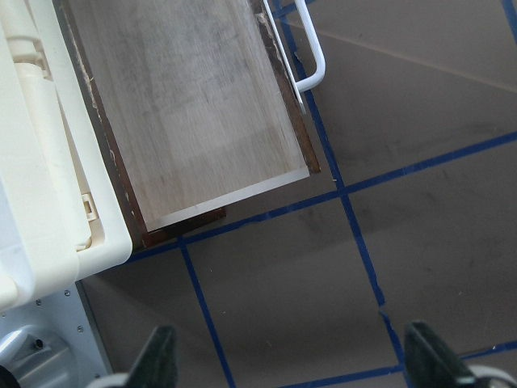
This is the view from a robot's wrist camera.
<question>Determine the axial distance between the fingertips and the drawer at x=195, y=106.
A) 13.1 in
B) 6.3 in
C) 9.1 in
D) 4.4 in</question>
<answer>C)</answer>
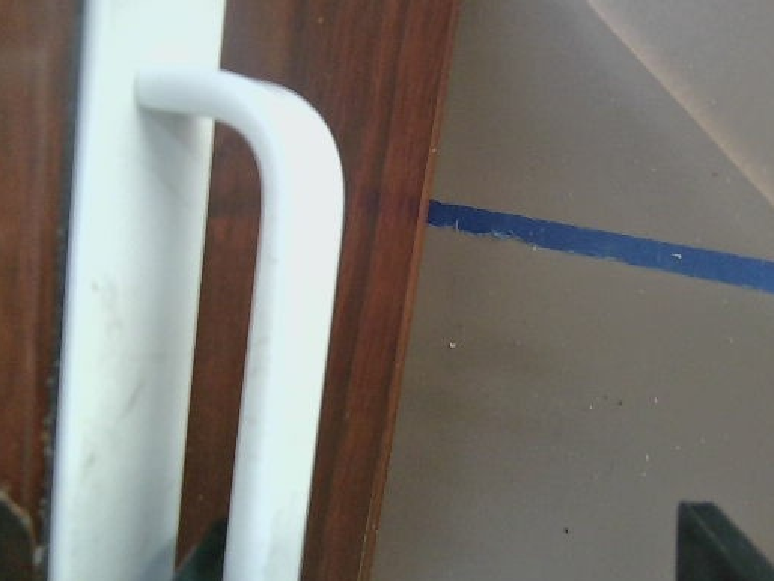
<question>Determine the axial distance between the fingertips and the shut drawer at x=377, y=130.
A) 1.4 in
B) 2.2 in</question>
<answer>B)</answer>
